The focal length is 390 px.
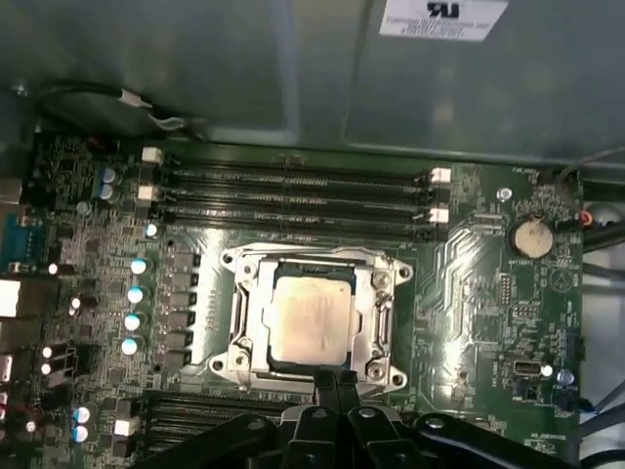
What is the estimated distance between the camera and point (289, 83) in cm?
14.6

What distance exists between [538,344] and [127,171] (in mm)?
240

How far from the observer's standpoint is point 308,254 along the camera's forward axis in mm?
205

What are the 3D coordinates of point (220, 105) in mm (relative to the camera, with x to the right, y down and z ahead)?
(-41, -60, 174)

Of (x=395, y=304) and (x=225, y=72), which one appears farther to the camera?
(x=395, y=304)

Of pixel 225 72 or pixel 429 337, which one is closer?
pixel 225 72

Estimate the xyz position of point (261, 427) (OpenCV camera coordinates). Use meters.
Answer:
(-0.013, 0.051, 0.105)

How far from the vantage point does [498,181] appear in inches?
8.26

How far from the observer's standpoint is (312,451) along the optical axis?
0.290 feet

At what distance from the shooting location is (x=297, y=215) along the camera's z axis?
0.208 meters

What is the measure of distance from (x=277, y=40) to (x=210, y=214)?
11.0 centimetres

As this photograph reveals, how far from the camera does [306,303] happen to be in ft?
0.646

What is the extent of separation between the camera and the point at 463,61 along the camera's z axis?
12.1cm

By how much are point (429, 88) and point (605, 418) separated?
16.4 cm

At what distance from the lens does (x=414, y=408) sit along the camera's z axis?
199mm

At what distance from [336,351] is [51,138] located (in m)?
0.195

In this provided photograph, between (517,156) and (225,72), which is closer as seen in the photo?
(225,72)

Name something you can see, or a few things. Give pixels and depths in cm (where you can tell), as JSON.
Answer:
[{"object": "green circuit board", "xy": [469, 265], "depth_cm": 20.6}, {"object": "large square window", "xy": [376, 315]}]
